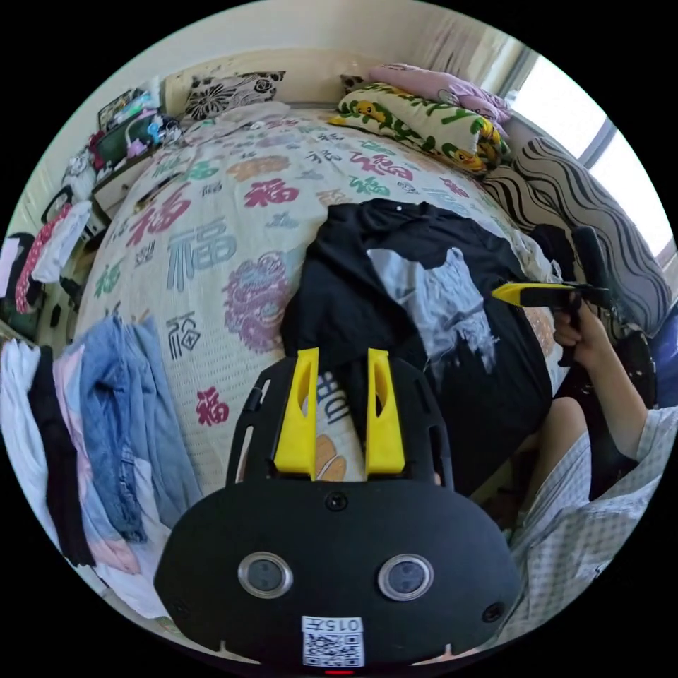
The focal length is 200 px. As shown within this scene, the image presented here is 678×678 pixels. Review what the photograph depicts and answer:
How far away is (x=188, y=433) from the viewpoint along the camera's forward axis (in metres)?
0.217

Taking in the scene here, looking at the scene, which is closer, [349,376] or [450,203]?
[349,376]

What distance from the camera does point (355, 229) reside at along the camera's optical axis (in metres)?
0.348

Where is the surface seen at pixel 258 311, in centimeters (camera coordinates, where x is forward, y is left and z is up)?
(29.0, 12.8, 5.4)

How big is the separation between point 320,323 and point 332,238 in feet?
0.566

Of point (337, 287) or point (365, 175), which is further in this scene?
point (365, 175)

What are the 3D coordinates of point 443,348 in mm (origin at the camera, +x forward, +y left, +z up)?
(317, -177, -4)

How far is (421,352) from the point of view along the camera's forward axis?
1.006 ft

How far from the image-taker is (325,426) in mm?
256

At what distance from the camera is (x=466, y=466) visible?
0.278 meters

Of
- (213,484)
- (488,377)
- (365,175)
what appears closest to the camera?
(213,484)

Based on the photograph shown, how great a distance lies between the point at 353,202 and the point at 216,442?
0.553m

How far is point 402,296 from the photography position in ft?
1.103

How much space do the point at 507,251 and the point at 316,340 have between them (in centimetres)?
66.2

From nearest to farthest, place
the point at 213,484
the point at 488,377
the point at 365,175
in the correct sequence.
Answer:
the point at 213,484, the point at 488,377, the point at 365,175

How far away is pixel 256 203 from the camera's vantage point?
368mm

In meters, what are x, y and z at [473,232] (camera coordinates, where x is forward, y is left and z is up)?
(0.451, -0.389, 0.334)

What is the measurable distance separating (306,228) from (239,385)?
12.59 inches

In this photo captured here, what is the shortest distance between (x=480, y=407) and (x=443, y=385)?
0.100 m

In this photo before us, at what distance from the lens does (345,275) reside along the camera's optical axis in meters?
0.320

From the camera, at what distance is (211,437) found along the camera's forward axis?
223mm

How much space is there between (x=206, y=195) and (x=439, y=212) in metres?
0.642

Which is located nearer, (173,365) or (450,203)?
(173,365)
